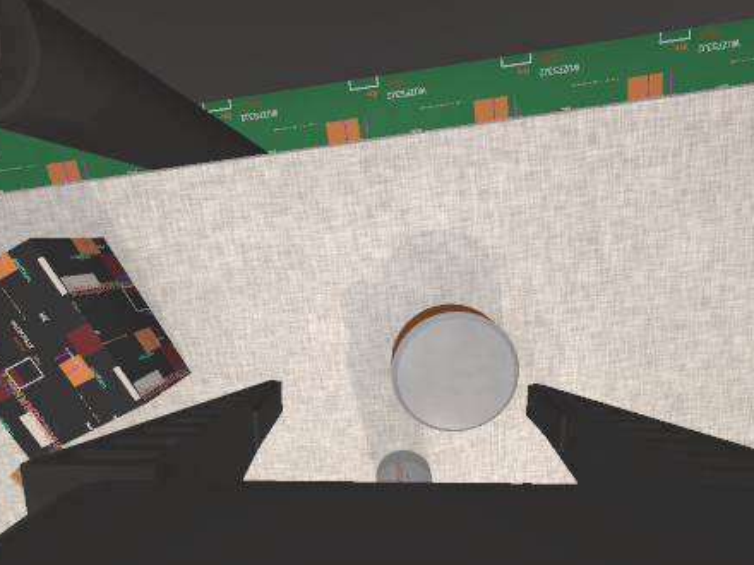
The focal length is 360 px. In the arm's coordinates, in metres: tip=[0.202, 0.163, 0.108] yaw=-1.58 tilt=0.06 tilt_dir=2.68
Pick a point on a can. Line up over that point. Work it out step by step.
Can: pixel (453, 368)
Spot straight below the gripper: (399, 328)
Offset right in the picture ≈ 0.034 m
Offset up in the picture ≈ -0.018 m
Picture right, in the arm's axes = (cos(yaw), sin(yaw)) = (cos(-1.58), sin(-1.58)) = (-0.009, -1.000)
Picture up, in the arm's axes = (-sin(yaw), cos(yaw)) = (1.000, -0.009)
Move = offset right × picture right + offset up × picture up = 0.034 × (-0.009, -1.000) + (-0.018) × (1.000, -0.009) = (-0.018, -0.034) m
Target = tip + move = (0.202, 0.163) + (-0.018, -0.034) = (0.184, 0.129) m
Length of the move = √((-0.018)² + (-0.034)²) = 0.038 m
Lined up to begin with (within 0.02 m)? 0.038 ≥ 0.02, so no
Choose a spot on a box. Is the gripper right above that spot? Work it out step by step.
Box: pixel (57, 341)
Spot straight below the gripper: (399, 328)
Offset right in the picture ≈ -0.207 m
Offset up in the picture ≈ 0.002 m
Picture right, in the arm's axes = (cos(yaw), sin(yaw)) = (cos(-1.58), sin(-1.58)) = (-0.009, -1.000)
Picture up, in the arm's axes = (-sin(yaw), cos(yaw)) = (1.000, -0.009)
Move = offset right × picture right + offset up × picture up = -0.207 × (-0.009, -1.000) + 0.002 × (1.000, -0.009) = (0.004, 0.207) m
Target = tip + move = (0.202, 0.163) + (0.004, 0.207) = (0.206, 0.370) m
Length of the move = √(0.004² + 0.207²) = 0.207 m
Lined up (within 0.02 m)? 0.207 ≥ 0.02, so no
